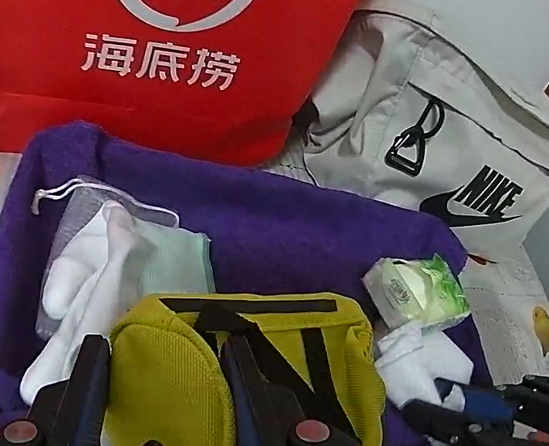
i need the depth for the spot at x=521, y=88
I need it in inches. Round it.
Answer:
15
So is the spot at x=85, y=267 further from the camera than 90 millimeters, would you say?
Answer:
yes
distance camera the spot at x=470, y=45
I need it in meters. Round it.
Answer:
0.31
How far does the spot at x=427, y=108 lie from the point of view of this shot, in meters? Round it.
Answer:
0.33
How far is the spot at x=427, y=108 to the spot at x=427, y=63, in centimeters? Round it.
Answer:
4
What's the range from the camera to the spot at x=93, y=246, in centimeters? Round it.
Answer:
21
